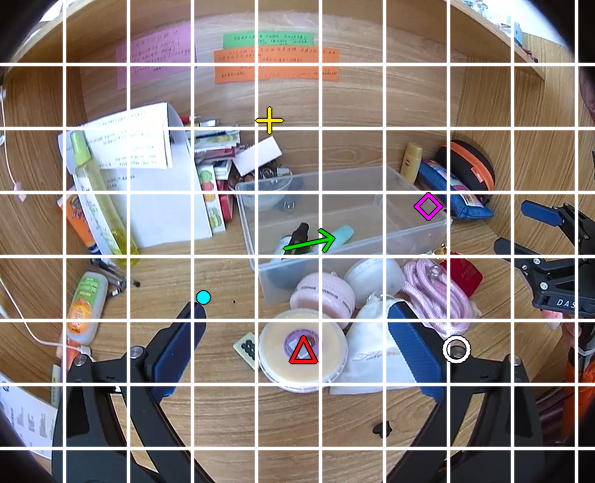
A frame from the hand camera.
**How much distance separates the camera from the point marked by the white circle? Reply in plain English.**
The camera is separated from the point marked by the white circle by 6.3 cm.

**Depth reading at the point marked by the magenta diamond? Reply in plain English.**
The point marked by the magenta diamond appears at a camera distance of 28.3 cm.

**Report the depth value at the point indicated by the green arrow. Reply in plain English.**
The range from the camera to the point indicated by the green arrow is 30.7 cm.

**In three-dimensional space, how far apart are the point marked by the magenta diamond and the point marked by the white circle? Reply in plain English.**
The point marked by the magenta diamond and the point marked by the white circle sit about 26.8 cm from each other.

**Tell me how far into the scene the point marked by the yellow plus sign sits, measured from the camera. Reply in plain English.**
The point marked by the yellow plus sign is at a depth of 35.4 cm.

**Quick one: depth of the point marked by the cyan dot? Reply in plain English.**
The camera sees the point marked by the cyan dot at a depth of 25.4 cm.

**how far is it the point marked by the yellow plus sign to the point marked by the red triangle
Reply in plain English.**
From the point marked by the yellow plus sign to the point marked by the red triangle it is 35.3 cm.

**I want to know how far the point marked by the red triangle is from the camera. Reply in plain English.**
The estimated depth of the point marked by the red triangle from the camera is 15.4 cm.

